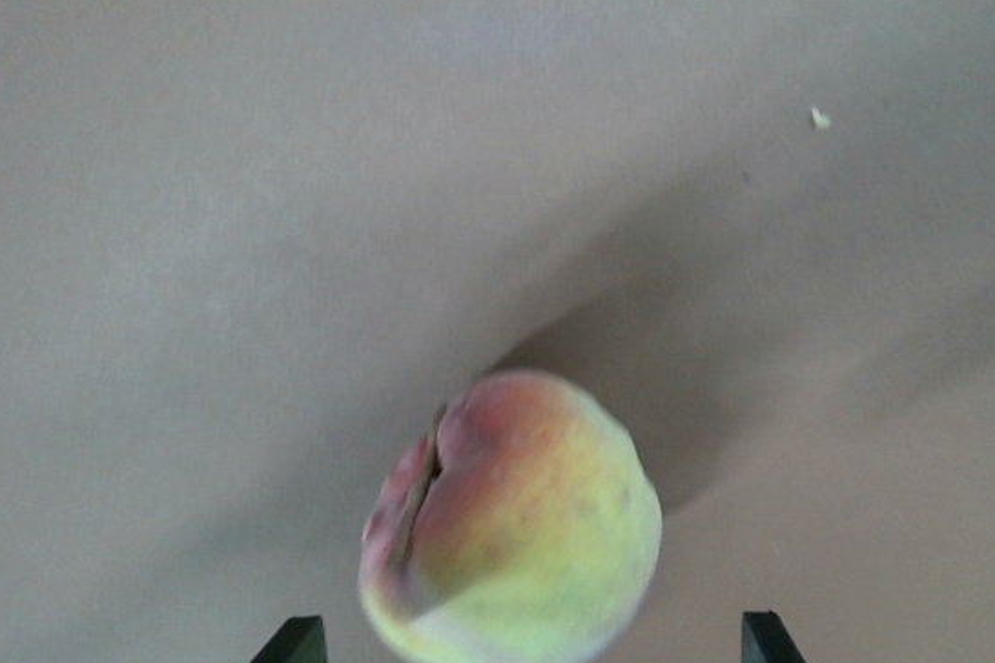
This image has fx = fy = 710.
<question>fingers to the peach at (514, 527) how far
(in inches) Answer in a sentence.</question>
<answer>The peach at (514, 527) lies roughly 1.0 in from the fingertips.</answer>
